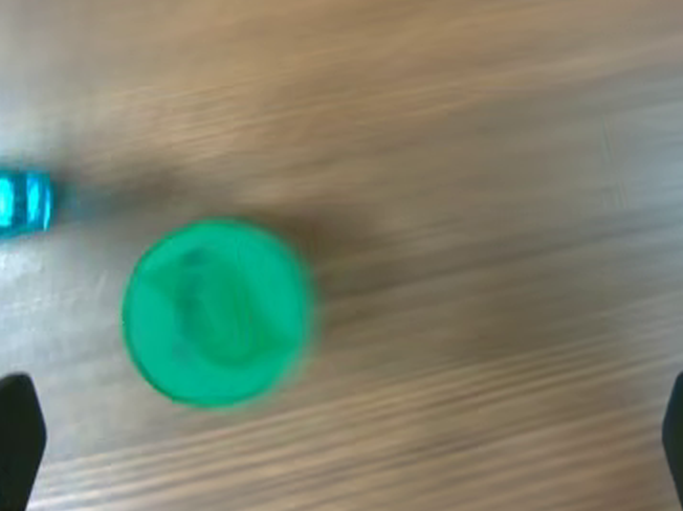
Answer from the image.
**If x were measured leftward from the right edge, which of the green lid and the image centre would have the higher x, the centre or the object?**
The object

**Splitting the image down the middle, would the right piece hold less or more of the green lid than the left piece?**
Less

